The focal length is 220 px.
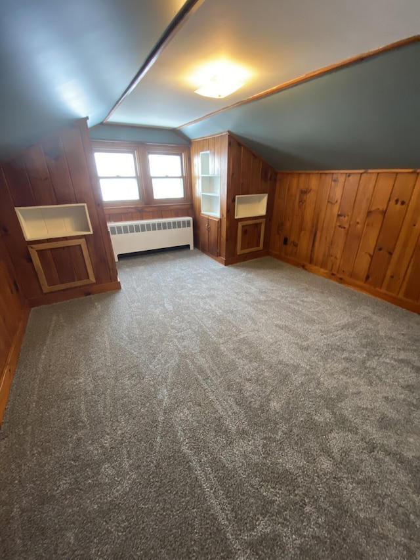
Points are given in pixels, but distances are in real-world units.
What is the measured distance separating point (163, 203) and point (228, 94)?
8.02 ft

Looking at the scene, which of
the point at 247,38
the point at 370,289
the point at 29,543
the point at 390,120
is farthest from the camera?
the point at 370,289

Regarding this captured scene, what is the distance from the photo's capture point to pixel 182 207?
4.34 m

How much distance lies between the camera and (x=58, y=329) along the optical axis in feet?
7.18

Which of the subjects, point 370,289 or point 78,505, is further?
point 370,289

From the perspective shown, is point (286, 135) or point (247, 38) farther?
point (286, 135)

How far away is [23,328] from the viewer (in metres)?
2.15

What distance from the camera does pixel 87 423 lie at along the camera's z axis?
1.37 metres

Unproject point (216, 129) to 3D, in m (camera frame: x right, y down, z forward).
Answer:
(0.10, -2.12, 3.17)

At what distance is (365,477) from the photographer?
1121mm

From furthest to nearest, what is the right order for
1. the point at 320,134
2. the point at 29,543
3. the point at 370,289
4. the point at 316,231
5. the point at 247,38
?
1. the point at 316,231
2. the point at 370,289
3. the point at 320,134
4. the point at 247,38
5. the point at 29,543

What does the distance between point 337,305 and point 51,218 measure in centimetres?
344

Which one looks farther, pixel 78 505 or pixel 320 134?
pixel 320 134

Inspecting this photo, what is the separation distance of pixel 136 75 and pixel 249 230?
2.56 m

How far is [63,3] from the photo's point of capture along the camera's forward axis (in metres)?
0.67

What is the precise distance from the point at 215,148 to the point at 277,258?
2054 millimetres

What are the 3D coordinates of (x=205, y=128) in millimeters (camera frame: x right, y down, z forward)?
(-62, -2207, 3262)

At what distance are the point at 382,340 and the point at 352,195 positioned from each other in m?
1.77

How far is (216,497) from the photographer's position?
1048mm

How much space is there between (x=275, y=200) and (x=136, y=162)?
2455 millimetres

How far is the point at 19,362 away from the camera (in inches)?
71.1

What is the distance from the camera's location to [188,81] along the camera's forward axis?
1.79m

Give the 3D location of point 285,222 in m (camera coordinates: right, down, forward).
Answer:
(1.26, -0.95, 3.73)
